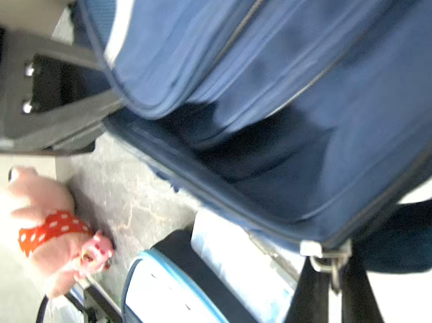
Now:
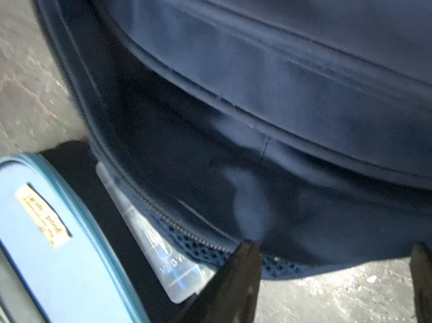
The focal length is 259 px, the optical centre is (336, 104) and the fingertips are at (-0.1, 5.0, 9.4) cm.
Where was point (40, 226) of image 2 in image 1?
[167, 305]
